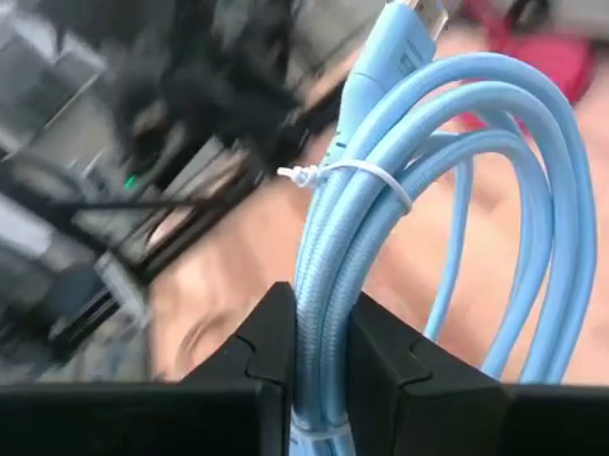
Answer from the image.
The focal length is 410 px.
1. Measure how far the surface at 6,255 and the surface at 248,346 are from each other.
Roughly 218.1 centimeters.
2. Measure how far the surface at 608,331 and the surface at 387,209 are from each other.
Roughly 32.7 centimeters.
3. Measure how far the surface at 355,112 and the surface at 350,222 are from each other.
Roughly 2.9 centimeters.
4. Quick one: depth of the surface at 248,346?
It's 6.9 centimeters away.
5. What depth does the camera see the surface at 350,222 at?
I'd estimate 9.0 centimeters.
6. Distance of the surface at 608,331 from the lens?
Estimated at 32.7 centimeters.
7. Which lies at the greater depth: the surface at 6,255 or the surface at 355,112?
Probably the surface at 6,255.
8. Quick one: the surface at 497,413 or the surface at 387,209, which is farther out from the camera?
The surface at 387,209, I'd say.
